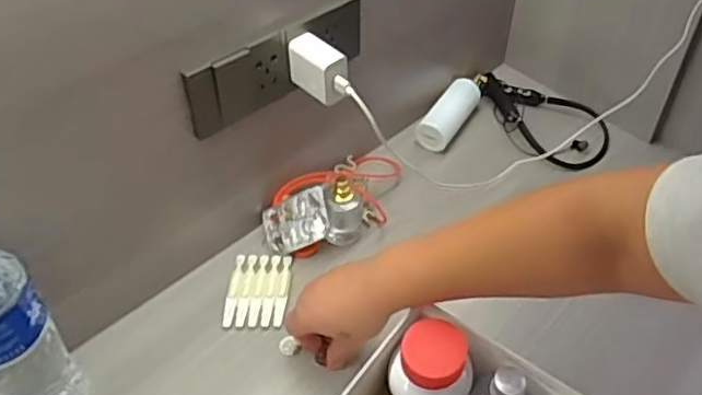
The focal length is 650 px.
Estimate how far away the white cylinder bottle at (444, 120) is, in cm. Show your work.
Edges: (476, 80), (422, 148)
True size: about 11.6 cm
Size in the image = sqrt((476 - 422)^2 + (148 - 80)^2) = 87 px
Depth = focal length * true size / size in the image = 650 * 11.6 / 87 = 86.7 cm
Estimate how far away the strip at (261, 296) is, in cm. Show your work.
Edges: (256, 254), (256, 329)
True size: about 7.6 cm
Size in the image = 329 - 254 = 75 px
Depth = focal length * true size / size in the image = 650 * 7.6 / 75 = 65.9 cm
